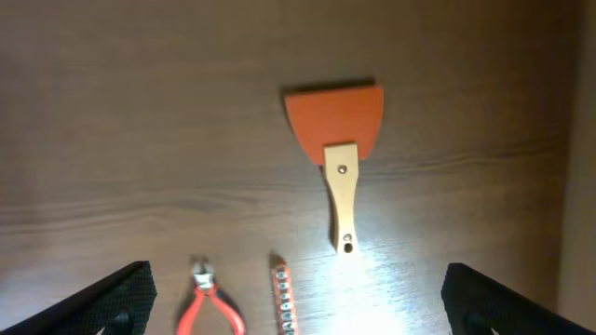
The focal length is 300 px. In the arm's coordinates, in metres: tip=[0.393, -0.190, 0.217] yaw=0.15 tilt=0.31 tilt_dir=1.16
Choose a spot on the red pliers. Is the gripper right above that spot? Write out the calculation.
Red pliers: pixel (206, 285)
Spot straight below the gripper: (260, 165)
Offset right in the image ≈ -0.059 m
Offset up in the image ≈ -0.127 m
Image right, in the arm's axes = (cos(yaw), sin(yaw)) = (cos(0.15), sin(0.15)) = (0.989, 0.149)
Image up, in the arm's axes = (-sin(yaw), cos(yaw)) = (-0.149, 0.989)
Move = offset right · image right + offset up · image up = -0.059 · (0.989, 0.149) + (-0.127) · (-0.149, 0.989) = (-0.039, -0.134) m
Target = tip + move = (0.393, -0.190) + (-0.039, -0.134) = (0.354, -0.324) m
Distance to move = √((-0.039)² + (-0.134)²) = 0.140 m
Lined up (within 0.02 m)? 0.140 ≥ 0.02, so no
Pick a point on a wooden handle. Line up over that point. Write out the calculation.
Wooden handle: pixel (340, 154)
Spot straight below the gripper: (260, 165)
Offset right in the image ≈ 0.081 m
Offset up in the image ≈ 0.012 m
Image right, in the arm's axes = (cos(yaw), sin(yaw)) = (cos(0.15), sin(0.15)) = (0.989, 0.149)
Image up, in the arm's axes = (-sin(yaw), cos(yaw)) = (-0.149, 0.989)
Move = offset right · image right + offset up · image up = 0.081 · (0.989, 0.149) + 0.012 · (-0.149, 0.989) = (0.078, 0.024) m
Target = tip + move = (0.393, -0.190) + (0.078, 0.024) = (0.471, -0.166) m
Distance to move = √(0.078² + 0.024²) = 0.082 m
Lined up before moving (within 0.02 m)? 0.082 ≥ 0.02, so no
